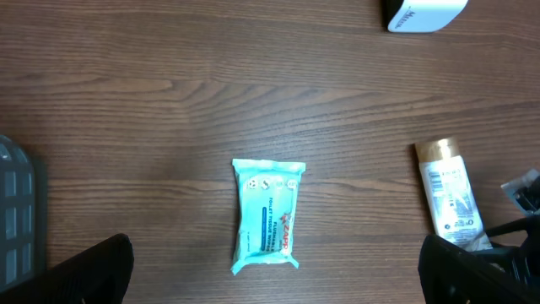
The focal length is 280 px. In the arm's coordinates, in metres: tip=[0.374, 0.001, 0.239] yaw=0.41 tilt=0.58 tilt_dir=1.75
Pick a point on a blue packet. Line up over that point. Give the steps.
Blue packet: at (267, 177)
Going straight down, the gripper lands at: (240, 203)
Error right in the image ~ 0.029 m
Error up in the image ~ 0.030 m
Image right, in the arm's axes = (cos(yaw), sin(yaw)) = (cos(0.41), sin(0.41)) = (0.917, 0.399)
Image up, in the arm's axes = (-sin(yaw), cos(yaw)) = (-0.399, 0.917)
Move = error right * image right + error up * image up = 0.029 * (0.917, 0.399) + 0.030 * (-0.399, 0.917) = (0.015, 0.039) m
New position = tip + move = (0.374, 0.001) + (0.015, 0.039) = (0.389, 0.040) m
Distance to move = sqrt(0.015**2 + 0.039**2) = 0.042 m
Lined up before moving (within 0.02 m)? 0.042 >= 0.02, so no
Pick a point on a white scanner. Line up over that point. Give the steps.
White scanner: at (420, 16)
Going straight down, the gripper lands at: (240, 203)
Error right in the image ~ 0.227 m
Error up in the image ~ 0.244 m
Image right, in the arm's axes = (cos(yaw), sin(yaw)) = (cos(0.41), sin(0.41)) = (0.917, 0.399)
Image up, in the arm's axes = (-sin(yaw), cos(yaw)) = (-0.399, 0.917)
Move = error right * image right + error up * image up = 0.227 * (0.917, 0.399) + 0.244 * (-0.399, 0.917) = (0.111, 0.314) m
New position = tip + move = (0.374, 0.001) + (0.111, 0.314) = (0.485, 0.315) m
Distance to move = sqrt(0.111**2 + 0.314**2) = 0.333 m
Lined up before moving (within 0.02 m)? 0.333 >= 0.02, so no
